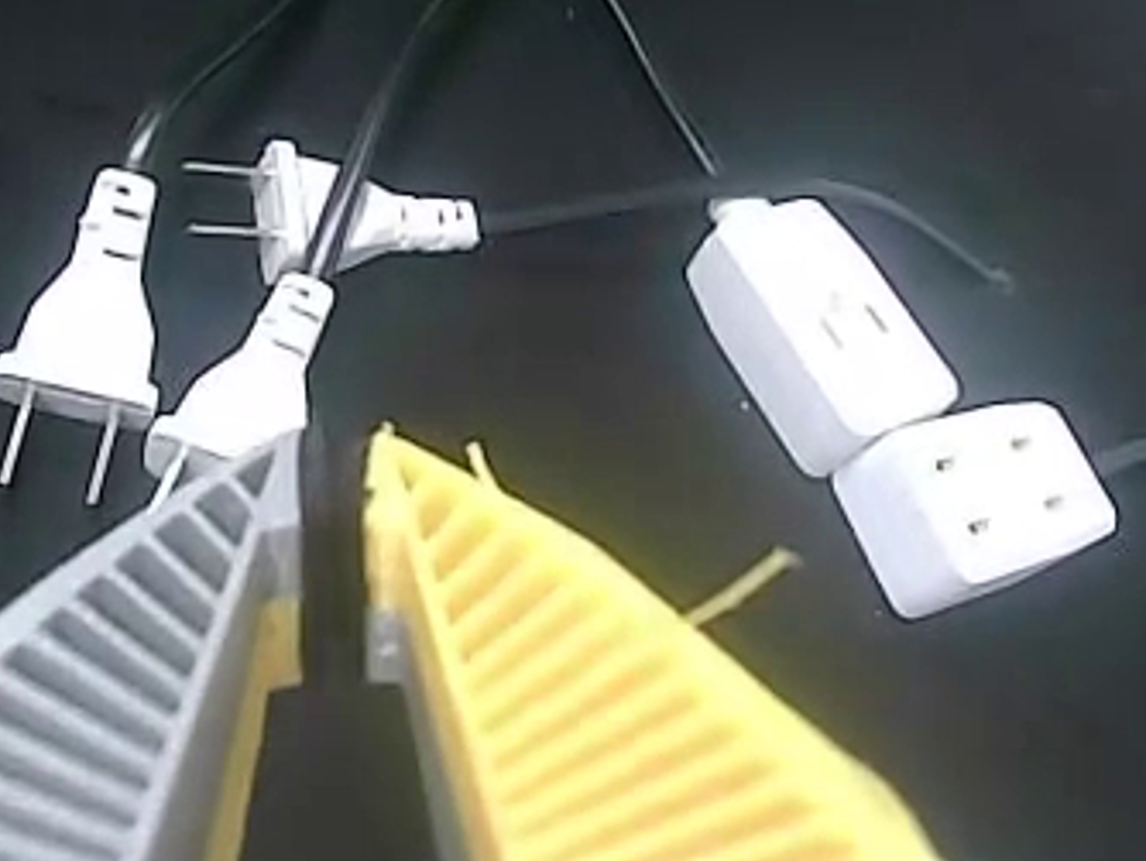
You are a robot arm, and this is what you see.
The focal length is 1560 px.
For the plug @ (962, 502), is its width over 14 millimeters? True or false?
true
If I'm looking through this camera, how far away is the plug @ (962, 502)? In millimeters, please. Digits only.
266
